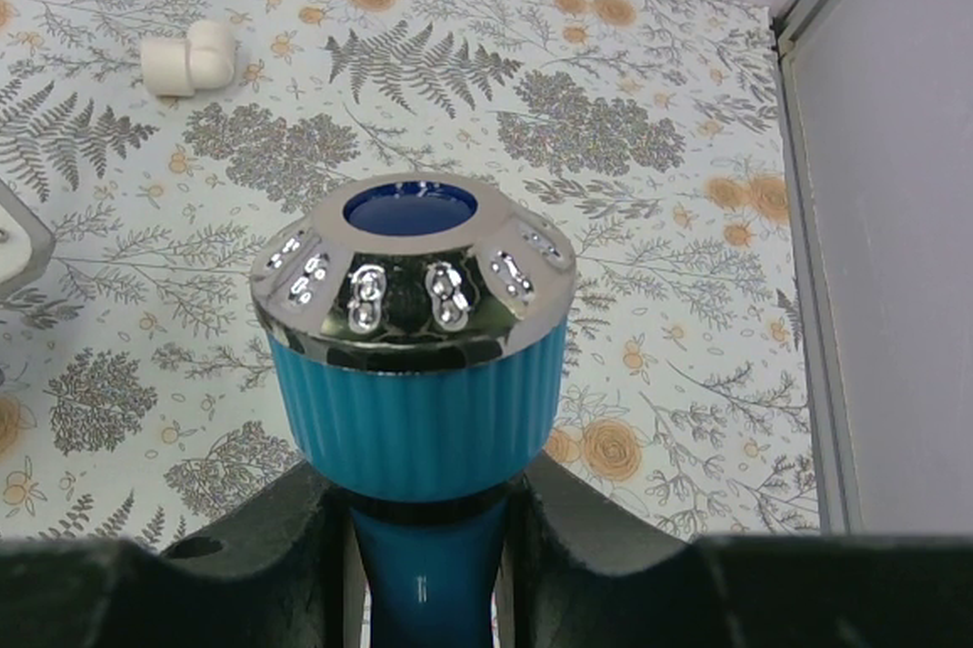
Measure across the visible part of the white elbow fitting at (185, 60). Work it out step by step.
True span ≈ 6.4 cm
Edges: (142, 72), (235, 47)
Span in the image = √((235 − 142)² + (72 − 47)²) = 96 px
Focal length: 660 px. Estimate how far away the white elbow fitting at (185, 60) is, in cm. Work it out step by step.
Distance = focal length × true span ÷ span in the image = 660 × 6.4 ÷ 96 = 44.0 cm
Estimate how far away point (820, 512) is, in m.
0.415
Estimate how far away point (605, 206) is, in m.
0.488
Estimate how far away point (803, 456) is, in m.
0.429
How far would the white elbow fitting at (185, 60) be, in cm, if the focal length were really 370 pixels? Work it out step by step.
Distance = focal length × true span ÷ span in the image = 370 × 6.4 ÷ 96 = 24.7 cm
